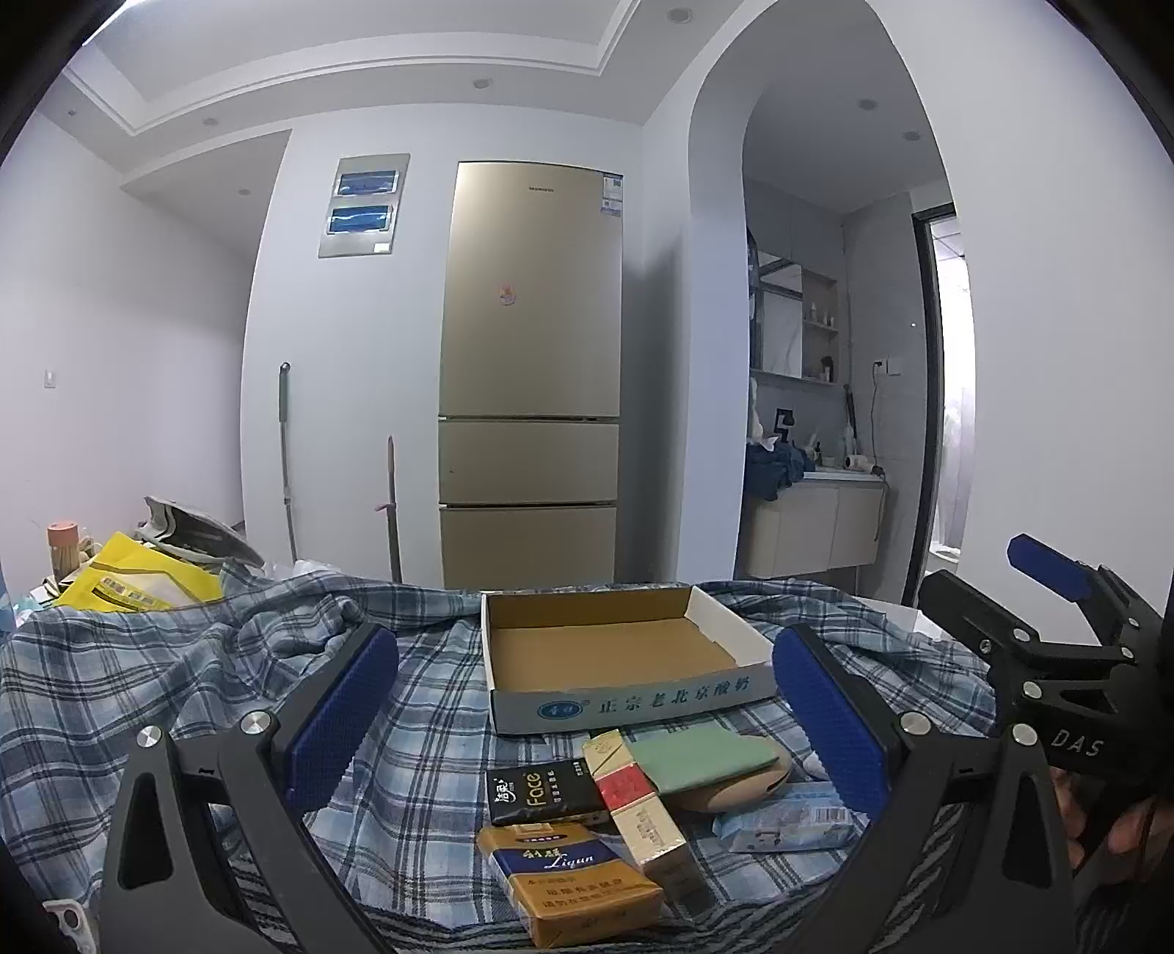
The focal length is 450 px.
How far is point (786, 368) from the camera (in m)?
1.953
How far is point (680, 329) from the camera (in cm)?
147.1
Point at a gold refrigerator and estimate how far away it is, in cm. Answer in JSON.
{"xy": [536, 243], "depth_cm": 117.1}
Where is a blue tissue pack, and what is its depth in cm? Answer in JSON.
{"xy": [805, 816], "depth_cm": 17.7}
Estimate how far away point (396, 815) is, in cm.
19.7
